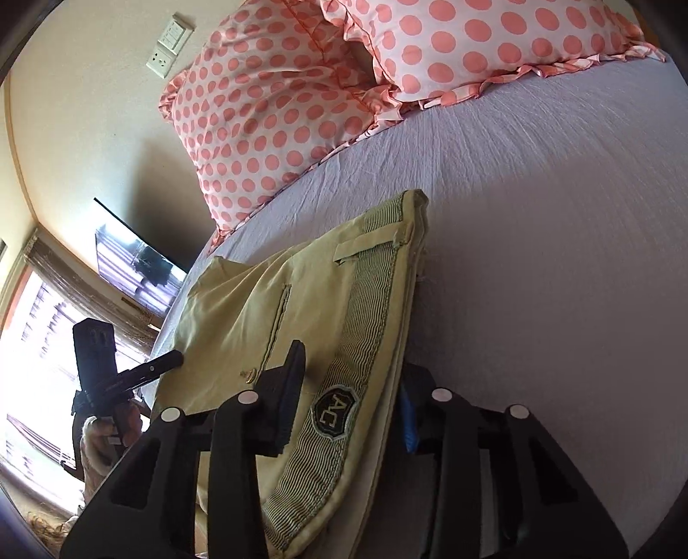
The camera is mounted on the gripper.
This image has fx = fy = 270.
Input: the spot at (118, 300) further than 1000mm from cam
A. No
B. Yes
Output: B
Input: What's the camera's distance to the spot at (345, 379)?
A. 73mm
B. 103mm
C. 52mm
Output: B
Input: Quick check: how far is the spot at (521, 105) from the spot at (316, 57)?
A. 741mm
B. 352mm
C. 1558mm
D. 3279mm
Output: B
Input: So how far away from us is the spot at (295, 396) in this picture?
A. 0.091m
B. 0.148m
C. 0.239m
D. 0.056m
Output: A
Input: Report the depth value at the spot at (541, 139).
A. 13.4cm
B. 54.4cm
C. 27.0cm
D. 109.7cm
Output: A
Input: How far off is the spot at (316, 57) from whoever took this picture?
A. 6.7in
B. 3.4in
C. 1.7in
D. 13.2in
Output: D
